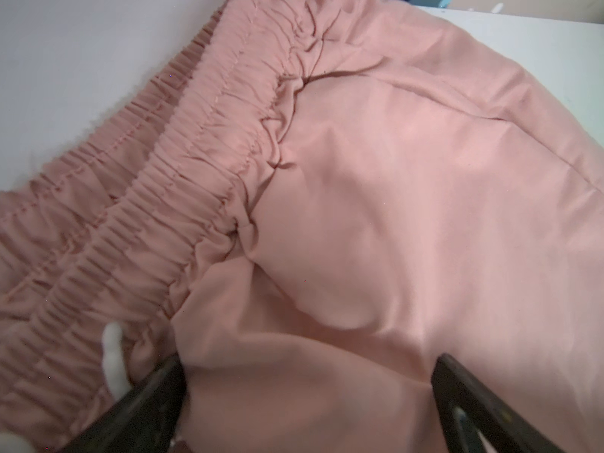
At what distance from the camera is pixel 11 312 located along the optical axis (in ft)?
0.278

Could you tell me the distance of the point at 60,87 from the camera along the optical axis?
10.3 cm

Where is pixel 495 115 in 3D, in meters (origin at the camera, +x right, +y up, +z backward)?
(0.126, 0.068, -0.161)

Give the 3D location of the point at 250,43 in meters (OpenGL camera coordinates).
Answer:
(-0.023, 0.078, -0.115)

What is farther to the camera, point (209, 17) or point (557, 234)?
point (557, 234)

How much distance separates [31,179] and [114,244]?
0.127ft

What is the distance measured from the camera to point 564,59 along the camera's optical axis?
213 mm

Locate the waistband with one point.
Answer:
(182, 157)

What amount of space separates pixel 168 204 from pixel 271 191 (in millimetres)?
42

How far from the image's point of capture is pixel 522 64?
0.188 metres

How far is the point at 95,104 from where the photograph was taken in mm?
105

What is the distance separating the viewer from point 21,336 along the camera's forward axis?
8.2cm

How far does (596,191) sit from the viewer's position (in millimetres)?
161

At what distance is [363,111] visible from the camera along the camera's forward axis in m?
0.128

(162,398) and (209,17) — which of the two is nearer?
(162,398)

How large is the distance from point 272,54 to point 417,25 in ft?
0.315

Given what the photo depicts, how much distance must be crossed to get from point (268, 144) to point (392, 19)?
0.105 meters

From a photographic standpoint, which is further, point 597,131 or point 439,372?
point 597,131
